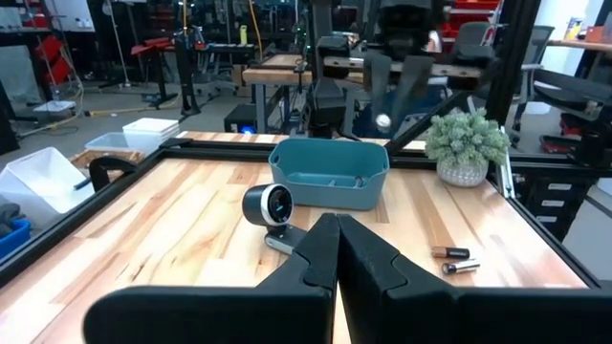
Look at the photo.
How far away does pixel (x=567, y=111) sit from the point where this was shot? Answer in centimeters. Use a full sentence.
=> Pixel (x=567, y=111) is at a depth of 260.6 cm.
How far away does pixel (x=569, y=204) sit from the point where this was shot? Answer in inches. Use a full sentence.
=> Pixel (x=569, y=204) lies at roughly 26.8 in from the camera.
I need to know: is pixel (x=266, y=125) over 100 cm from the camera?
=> yes
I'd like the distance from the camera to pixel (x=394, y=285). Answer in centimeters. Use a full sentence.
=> From where the picture was taken, pixel (x=394, y=285) is about 6.0 cm away.
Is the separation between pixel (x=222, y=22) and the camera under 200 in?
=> yes
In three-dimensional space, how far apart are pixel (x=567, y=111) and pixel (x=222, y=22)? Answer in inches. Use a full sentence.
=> Pixel (x=567, y=111) and pixel (x=222, y=22) are 162.7 in apart.
